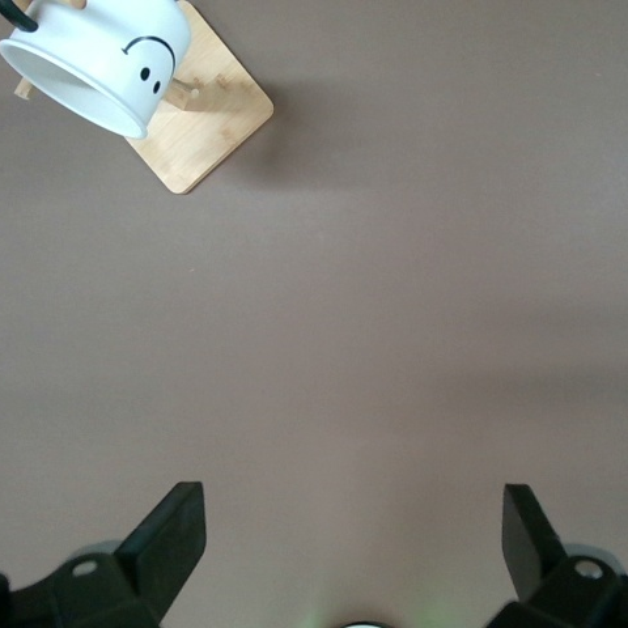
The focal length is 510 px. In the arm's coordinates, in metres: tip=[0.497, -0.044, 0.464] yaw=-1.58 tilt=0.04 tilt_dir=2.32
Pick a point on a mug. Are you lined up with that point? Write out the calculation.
Mug: at (107, 58)
Where the gripper would land: (388, 327)
Gap right in the picture ≈ -0.168 m
Gap up in the picture ≈ 0.211 m
Picture right, in the arm's axes = (cos(yaw), sin(yaw)) = (cos(-1.58), sin(-1.58)) = (-0.009, -1.000)
Picture up, in the arm's axes = (-sin(yaw), cos(yaw)) = (1.000, -0.009)
Move = gap right · picture right + gap up · picture up = -0.168 · (-0.009, -1.000) + 0.211 · (1.000, -0.009) = (0.213, 0.166) m
New position = tip + move = (0.497, -0.044) + (0.213, 0.166) = (0.710, 0.122) m
Length of the move = √(0.213² + 0.166²) = 0.270 m
Lined up (within 0.02 m)? 0.270 ≥ 0.02, so no
